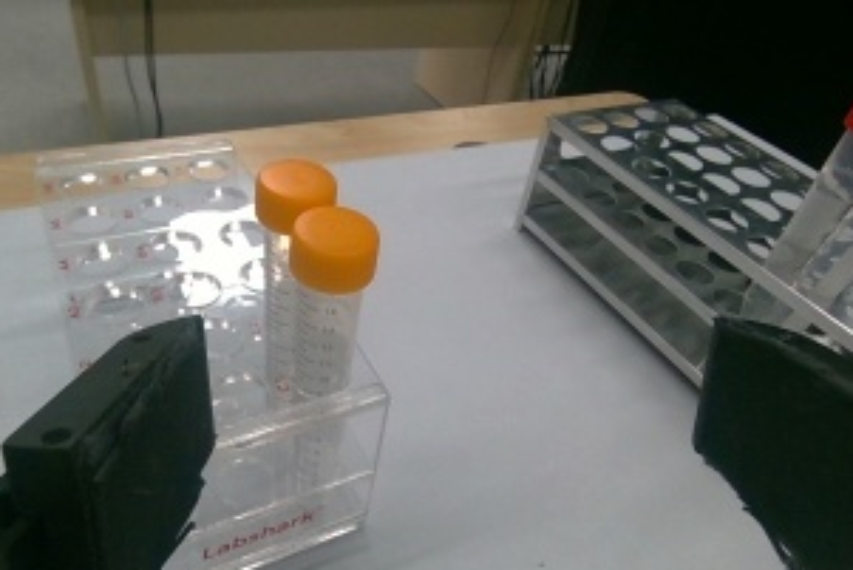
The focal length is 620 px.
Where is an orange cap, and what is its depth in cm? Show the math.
Location: (335, 236)
Opposite edges: (290, 250), (378, 250)
Size in pixels = 378 - 290 = 88 px
Actual size ≈ 2.0 cm
Depth = focal length * actual size / size in pixels = 620 * 2.0 / 88 = 14.1 cm
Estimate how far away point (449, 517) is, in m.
0.230
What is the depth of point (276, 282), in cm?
17.2
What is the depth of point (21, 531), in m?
0.062
